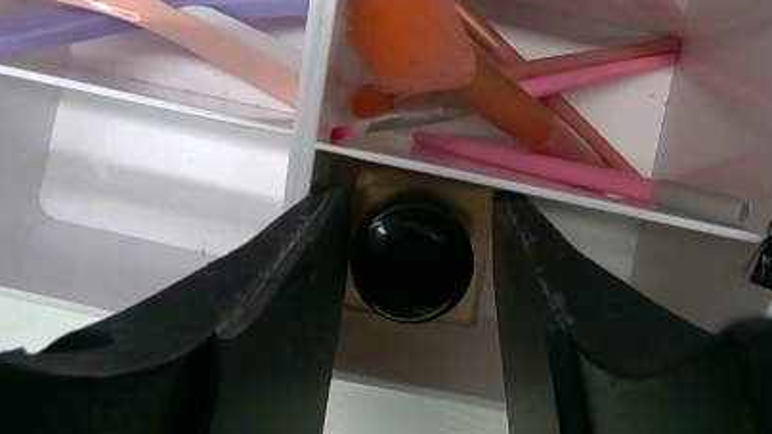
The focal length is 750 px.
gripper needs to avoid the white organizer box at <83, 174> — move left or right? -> Right
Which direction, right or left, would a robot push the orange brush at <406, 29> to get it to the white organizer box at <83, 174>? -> Left
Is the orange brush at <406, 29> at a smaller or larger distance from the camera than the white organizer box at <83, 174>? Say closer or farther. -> Closer
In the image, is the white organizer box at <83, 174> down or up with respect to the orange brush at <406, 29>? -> Down
